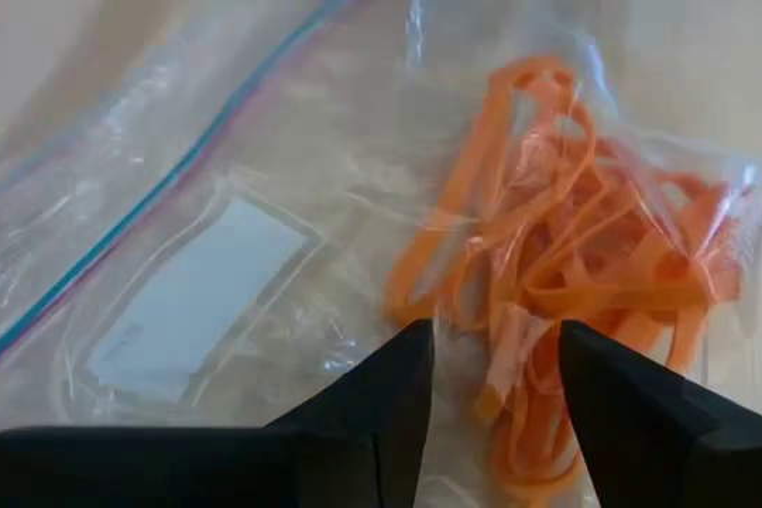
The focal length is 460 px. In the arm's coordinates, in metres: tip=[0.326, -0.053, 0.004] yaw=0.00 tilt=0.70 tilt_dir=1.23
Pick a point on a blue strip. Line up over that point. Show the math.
Blue strip: at (40, 305)
Spot straight below the gripper: (476, 340)
Offset right in the picture ≈ -0.093 m
Offset up in the picture ≈ 0.004 m
Picture right, in the arm's axes = (cos(yaw), sin(yaw)) = (cos(0.00), sin(0.00)) = (1.000, 0.000)
Picture up, in the arm's axes = (-sin(yaw), cos(yaw)) = (0.000, 1.000)
Move = offset right · picture right + offset up · picture up = -0.093 · (1.000, 0.000) + 0.004 · (0.000, 1.000) = (-0.093, 0.004) m
Target = tip + move = (0.326, -0.053) + (-0.093, 0.004) = (0.233, -0.049) m
Distance to move = √((-0.093)² + 0.004²) = 0.093 m
Lined up before the move (within 0.02 m)? 0.093 ≥ 0.02, so no
